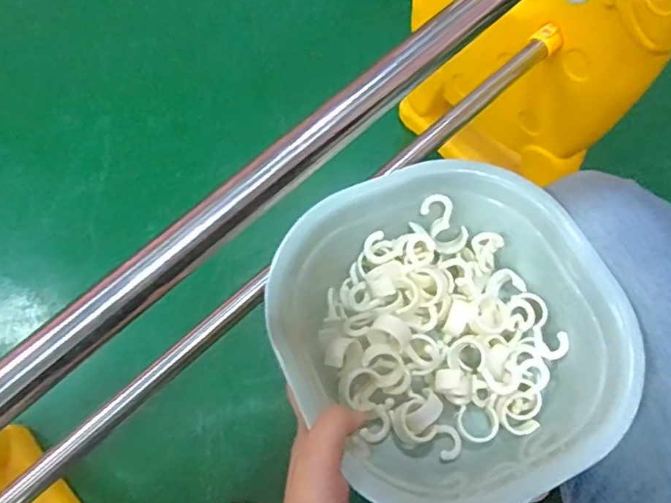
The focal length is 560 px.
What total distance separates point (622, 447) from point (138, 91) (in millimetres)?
1033

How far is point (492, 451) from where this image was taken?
0.414 metres

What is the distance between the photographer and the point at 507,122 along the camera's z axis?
30.72 inches

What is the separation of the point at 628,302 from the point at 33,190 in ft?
3.393

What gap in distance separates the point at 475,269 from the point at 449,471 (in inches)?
6.25

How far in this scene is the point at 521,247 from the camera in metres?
0.449

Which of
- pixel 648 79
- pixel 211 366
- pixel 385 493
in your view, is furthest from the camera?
pixel 211 366

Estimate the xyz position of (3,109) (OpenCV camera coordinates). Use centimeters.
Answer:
(-63.8, -27.3, 112.6)

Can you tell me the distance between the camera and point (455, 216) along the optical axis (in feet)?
1.516

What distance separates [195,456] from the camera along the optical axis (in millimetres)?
862

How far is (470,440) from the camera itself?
41.8cm

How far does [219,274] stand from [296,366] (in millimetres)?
651

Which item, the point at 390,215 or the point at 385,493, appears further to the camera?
the point at 390,215

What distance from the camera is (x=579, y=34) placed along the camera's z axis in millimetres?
609

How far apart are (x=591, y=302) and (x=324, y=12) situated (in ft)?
3.382

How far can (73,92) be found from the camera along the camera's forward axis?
1126mm

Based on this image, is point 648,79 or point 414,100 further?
point 414,100

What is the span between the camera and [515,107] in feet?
2.459

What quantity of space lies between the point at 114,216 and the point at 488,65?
0.703m

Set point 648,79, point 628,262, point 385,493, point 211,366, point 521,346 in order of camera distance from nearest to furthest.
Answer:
1. point 385,493
2. point 628,262
3. point 521,346
4. point 648,79
5. point 211,366

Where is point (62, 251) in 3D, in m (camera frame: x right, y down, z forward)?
(-0.478, 0.000, 1.019)

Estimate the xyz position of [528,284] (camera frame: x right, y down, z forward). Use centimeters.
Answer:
(16.2, 2.8, 45.6)
